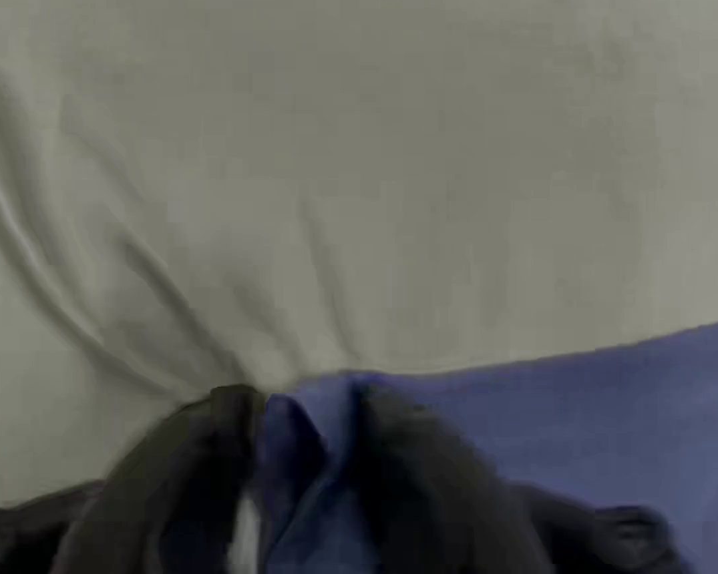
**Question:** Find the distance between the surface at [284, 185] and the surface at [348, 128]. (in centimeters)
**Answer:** 3.2 cm

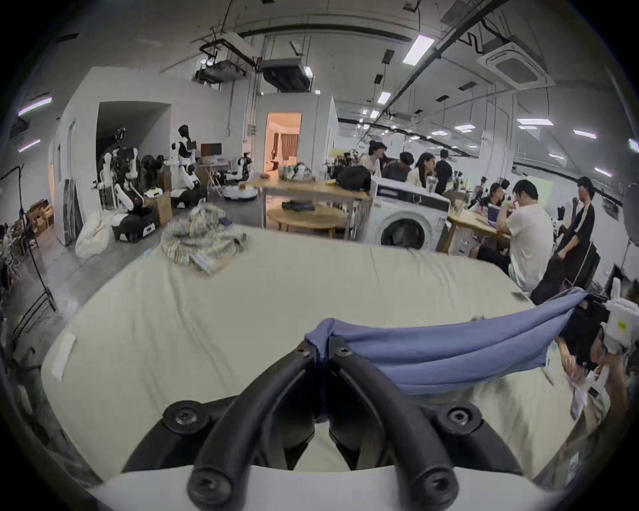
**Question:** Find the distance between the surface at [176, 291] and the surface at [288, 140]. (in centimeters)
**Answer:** 651.3 cm

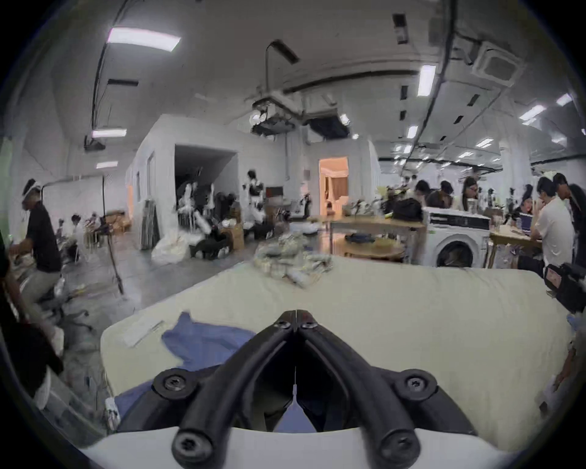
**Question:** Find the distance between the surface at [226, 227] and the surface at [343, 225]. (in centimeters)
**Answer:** 211.7 cm

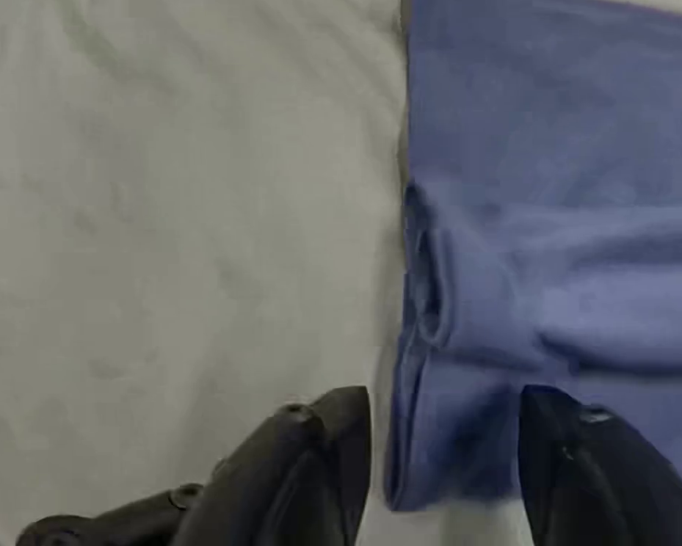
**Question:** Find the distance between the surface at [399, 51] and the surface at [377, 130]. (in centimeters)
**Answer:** 5.4 cm

